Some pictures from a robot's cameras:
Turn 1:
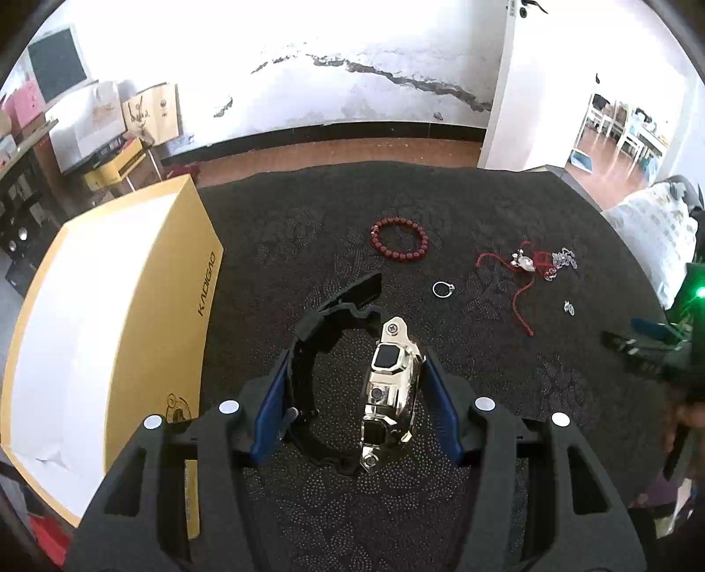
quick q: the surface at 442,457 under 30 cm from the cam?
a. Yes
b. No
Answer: a.
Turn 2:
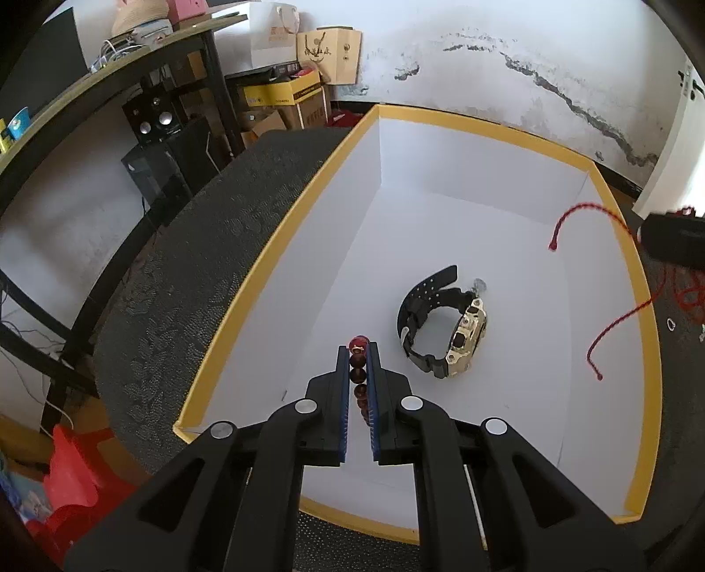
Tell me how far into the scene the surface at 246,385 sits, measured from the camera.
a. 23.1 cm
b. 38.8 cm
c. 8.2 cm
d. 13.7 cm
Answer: d.
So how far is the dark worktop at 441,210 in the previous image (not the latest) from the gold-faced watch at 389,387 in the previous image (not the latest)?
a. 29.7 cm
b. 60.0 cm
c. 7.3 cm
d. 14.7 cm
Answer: a.
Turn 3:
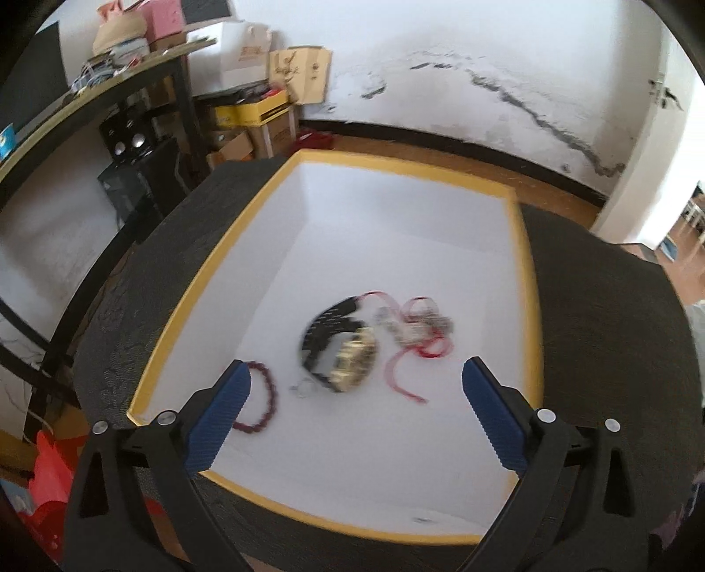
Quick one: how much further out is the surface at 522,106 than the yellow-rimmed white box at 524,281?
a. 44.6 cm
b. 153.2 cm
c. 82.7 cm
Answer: c.
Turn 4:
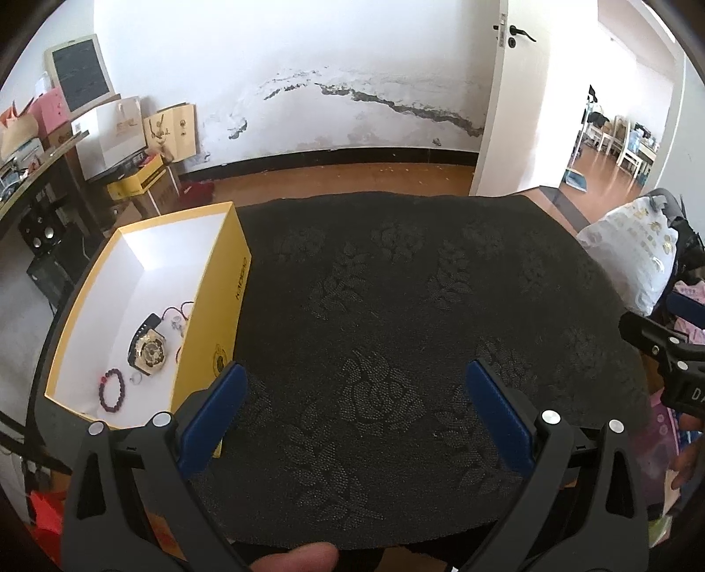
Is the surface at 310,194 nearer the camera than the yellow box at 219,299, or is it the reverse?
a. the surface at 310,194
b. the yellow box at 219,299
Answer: b.
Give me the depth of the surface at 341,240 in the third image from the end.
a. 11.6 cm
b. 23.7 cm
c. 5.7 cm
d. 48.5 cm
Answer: b.
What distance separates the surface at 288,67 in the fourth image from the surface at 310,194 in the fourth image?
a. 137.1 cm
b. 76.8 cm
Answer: b.
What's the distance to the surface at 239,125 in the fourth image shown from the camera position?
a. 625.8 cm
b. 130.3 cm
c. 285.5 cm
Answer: b.
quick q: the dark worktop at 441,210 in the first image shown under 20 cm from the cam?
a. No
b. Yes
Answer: a.
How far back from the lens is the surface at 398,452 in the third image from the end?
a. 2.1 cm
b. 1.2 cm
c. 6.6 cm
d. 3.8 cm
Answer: c.
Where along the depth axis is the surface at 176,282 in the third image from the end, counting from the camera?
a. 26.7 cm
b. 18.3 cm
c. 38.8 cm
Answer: a.
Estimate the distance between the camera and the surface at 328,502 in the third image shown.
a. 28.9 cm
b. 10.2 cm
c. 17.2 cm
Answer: c.
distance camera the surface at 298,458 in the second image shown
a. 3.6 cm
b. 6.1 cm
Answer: b.
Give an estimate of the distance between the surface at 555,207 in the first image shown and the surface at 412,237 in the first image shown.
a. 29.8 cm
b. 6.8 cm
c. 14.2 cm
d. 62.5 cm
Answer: a.
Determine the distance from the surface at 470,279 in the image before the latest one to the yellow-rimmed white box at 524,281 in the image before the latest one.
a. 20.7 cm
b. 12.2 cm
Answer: b.
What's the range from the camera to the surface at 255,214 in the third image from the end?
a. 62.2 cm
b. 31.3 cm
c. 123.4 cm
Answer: b.
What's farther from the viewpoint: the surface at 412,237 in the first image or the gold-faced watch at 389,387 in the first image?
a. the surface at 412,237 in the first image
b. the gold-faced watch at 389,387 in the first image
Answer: a.
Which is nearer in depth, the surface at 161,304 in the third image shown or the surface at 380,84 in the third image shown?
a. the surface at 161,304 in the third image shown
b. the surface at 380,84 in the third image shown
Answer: a.
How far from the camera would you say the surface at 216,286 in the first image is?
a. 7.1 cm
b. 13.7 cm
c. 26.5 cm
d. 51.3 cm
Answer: c.
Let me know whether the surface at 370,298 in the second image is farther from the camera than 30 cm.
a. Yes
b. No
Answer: b.
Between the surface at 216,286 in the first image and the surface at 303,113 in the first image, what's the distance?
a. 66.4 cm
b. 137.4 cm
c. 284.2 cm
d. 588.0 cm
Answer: b.
